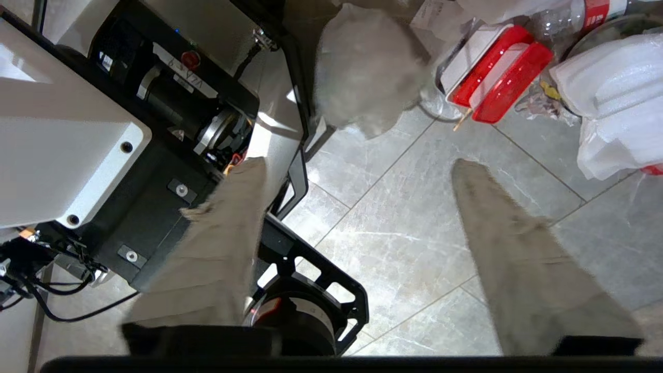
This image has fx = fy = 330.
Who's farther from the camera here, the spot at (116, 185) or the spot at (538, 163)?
The spot at (538, 163)
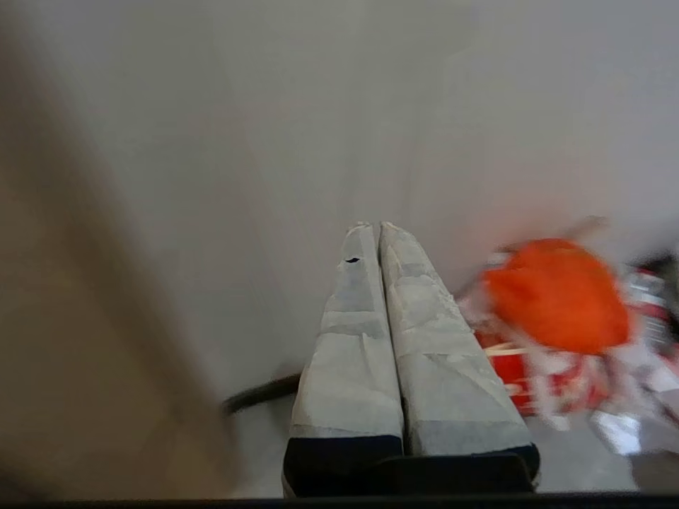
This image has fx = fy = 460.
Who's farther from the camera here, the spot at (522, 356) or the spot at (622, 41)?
The spot at (522, 356)
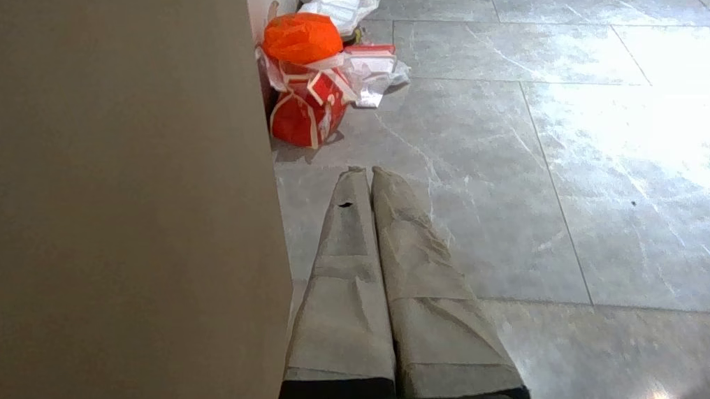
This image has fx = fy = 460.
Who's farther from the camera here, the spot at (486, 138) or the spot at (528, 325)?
The spot at (486, 138)
